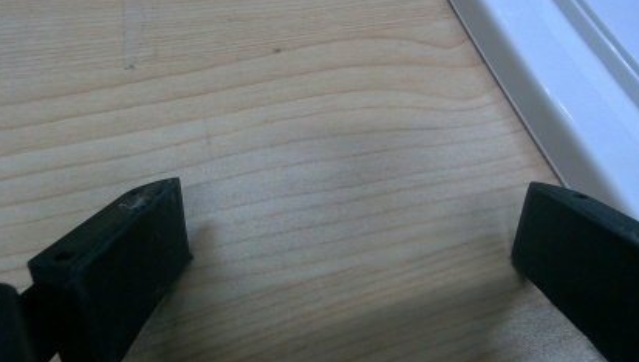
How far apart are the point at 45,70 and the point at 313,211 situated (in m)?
0.113

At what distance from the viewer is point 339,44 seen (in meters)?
0.130

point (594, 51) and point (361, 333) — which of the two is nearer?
point (361, 333)

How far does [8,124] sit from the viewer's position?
0.113 meters

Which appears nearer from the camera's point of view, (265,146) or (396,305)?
(396,305)

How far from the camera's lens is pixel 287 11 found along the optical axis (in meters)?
0.137

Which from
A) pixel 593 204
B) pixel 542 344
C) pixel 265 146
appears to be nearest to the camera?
pixel 593 204

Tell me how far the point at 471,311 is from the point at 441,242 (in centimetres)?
2.0

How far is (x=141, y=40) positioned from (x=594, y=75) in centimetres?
16.8

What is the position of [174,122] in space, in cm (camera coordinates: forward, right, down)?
(11.4, -5.0, -2.0)

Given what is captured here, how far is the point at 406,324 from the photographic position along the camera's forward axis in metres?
0.088

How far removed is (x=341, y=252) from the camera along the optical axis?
3.79 inches

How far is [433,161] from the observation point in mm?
108

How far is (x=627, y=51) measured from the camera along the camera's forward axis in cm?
11.9

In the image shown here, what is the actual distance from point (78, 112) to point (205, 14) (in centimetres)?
6.1

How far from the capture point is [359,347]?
0.086 metres

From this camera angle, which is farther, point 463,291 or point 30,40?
point 30,40

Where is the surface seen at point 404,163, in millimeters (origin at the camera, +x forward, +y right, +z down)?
(108, 27, -6)

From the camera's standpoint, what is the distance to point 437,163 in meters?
0.108

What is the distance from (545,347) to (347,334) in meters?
0.051

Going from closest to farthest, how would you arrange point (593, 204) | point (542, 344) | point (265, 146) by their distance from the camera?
point (593, 204) < point (542, 344) < point (265, 146)

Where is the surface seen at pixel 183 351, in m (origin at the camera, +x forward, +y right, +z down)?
(0.085, -0.035, 0.044)
